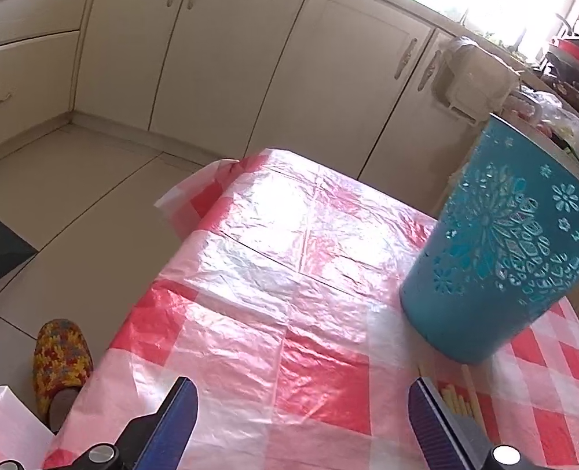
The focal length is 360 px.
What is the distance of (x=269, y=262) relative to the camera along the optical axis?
247mm

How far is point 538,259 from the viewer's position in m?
0.176

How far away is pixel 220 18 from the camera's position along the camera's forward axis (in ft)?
3.122

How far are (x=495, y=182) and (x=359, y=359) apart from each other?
139 mm

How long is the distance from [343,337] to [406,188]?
1.000 metres

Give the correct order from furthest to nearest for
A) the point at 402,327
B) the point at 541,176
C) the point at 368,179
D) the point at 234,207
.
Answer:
the point at 368,179
the point at 234,207
the point at 402,327
the point at 541,176

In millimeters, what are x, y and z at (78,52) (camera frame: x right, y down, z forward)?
(-776, -715, 1031)

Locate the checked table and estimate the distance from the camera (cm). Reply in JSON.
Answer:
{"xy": [315, 285], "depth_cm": 24.6}

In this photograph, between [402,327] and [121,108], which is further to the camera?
[121,108]

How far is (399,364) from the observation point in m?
0.213

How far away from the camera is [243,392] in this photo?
6.20 inches

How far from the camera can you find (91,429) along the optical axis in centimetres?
11.2

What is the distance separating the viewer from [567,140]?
684mm

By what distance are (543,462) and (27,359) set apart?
0.752 metres

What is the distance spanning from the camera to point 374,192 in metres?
0.428

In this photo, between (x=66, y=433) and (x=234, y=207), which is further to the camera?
(x=234, y=207)

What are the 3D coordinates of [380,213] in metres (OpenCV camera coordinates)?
(0.100, -0.026, 0.387)

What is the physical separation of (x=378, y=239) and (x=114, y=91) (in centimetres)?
119.8
